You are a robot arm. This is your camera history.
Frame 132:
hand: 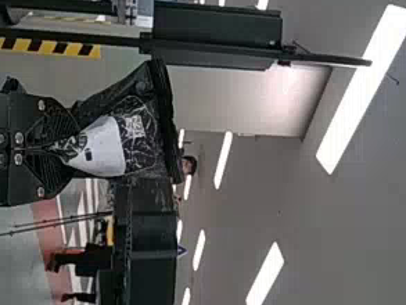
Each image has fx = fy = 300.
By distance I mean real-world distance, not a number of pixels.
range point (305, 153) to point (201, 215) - 13.5 ft
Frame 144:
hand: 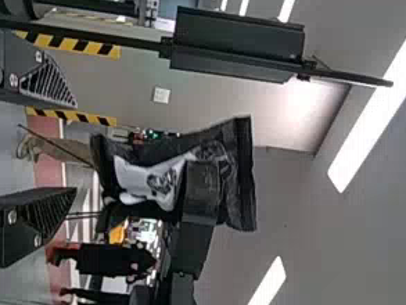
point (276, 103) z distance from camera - 8.6 ft
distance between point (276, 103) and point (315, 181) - 2.9 ft
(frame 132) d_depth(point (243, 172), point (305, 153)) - 5.2 ft
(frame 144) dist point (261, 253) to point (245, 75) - 9.0 ft
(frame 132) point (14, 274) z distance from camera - 9.9 ft
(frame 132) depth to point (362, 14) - 7.6 ft
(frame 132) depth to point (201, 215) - 22.0 ft
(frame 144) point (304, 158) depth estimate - 10.5 ft
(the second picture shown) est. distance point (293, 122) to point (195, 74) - 3.2 ft
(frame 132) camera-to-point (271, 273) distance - 11.4 ft
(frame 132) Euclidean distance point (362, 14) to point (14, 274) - 13.2 ft
